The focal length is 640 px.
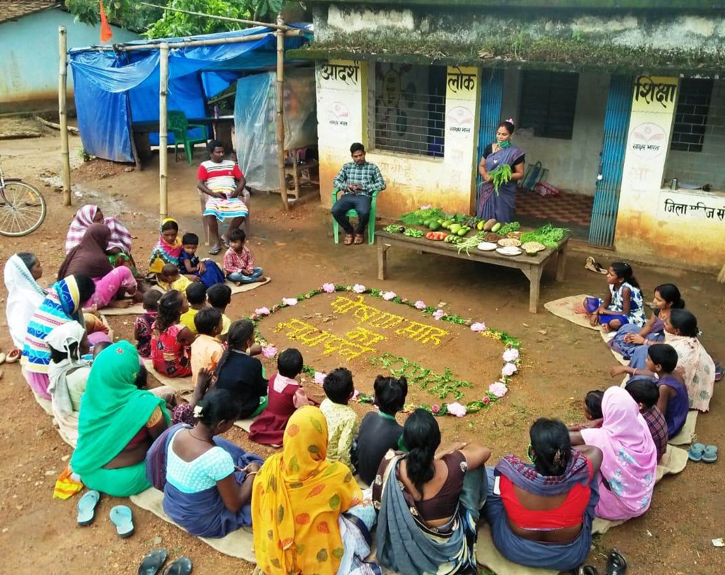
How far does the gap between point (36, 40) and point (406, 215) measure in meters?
16.3

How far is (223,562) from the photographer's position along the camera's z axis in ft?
13.7

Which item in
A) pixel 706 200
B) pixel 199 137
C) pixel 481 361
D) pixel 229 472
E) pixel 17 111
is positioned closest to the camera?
pixel 229 472

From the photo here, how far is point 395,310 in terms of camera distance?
7781 mm

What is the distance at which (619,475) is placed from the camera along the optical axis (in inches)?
168

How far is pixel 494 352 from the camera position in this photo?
6.80 meters

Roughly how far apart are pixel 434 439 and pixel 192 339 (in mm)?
3056

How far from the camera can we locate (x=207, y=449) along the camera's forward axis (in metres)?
3.95

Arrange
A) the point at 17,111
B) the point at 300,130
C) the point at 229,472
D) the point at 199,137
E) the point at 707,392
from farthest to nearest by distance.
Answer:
the point at 17,111, the point at 199,137, the point at 300,130, the point at 707,392, the point at 229,472

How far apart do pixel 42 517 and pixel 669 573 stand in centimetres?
426

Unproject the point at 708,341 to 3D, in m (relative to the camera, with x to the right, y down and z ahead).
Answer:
(3.70, 0.58, 6.88)

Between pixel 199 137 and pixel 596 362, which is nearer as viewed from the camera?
pixel 596 362

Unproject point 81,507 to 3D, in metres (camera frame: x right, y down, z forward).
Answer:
(-2.01, 1.57, 4.59)

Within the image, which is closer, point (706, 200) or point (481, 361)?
point (481, 361)

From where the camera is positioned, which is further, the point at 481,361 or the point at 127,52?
the point at 127,52

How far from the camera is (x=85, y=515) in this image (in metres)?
4.52

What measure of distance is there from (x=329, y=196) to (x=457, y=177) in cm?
249

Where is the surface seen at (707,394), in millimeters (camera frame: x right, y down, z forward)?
(2995, 929, 5582)

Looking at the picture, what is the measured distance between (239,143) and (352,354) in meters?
6.43

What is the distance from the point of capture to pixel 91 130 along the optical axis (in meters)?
14.6

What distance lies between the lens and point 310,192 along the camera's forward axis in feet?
39.5

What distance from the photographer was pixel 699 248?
330 inches

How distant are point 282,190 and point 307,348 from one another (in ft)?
16.3
